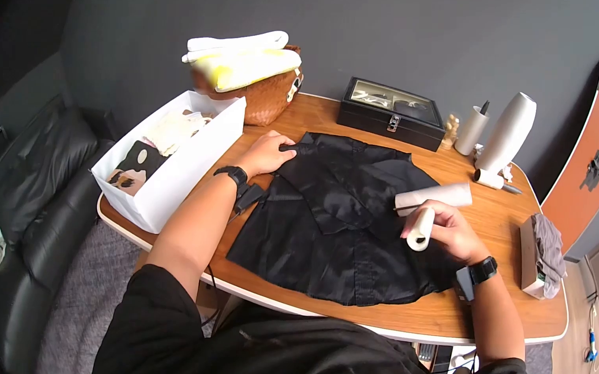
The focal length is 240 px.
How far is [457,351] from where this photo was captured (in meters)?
0.645

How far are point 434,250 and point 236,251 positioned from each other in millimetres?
372

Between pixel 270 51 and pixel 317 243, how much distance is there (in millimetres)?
457

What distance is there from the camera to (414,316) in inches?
13.27

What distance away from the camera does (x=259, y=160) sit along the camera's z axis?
0.514 metres

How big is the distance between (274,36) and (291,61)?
95 millimetres

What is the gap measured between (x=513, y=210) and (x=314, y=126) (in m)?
0.663

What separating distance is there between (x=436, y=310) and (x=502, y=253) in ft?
0.914

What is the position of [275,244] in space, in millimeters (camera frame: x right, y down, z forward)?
(-43, 101, 425)

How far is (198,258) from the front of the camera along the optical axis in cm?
34.6

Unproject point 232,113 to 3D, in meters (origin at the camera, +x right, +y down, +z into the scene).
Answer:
(-0.169, -0.182, 0.569)

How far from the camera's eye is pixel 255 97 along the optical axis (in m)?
0.617

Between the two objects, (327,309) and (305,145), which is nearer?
(327,309)

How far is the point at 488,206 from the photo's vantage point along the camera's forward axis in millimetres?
519

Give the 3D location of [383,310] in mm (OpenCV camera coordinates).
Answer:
(136, 206, 348)

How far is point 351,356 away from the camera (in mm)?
245

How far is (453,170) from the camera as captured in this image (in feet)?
1.945

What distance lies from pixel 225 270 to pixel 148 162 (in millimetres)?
302

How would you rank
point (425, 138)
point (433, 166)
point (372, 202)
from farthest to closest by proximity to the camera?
point (425, 138) > point (433, 166) > point (372, 202)

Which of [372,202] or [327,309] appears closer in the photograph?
[327,309]

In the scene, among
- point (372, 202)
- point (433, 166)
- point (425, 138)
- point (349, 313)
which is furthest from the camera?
point (425, 138)

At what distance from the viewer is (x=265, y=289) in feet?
1.181

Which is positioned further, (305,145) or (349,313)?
(305,145)
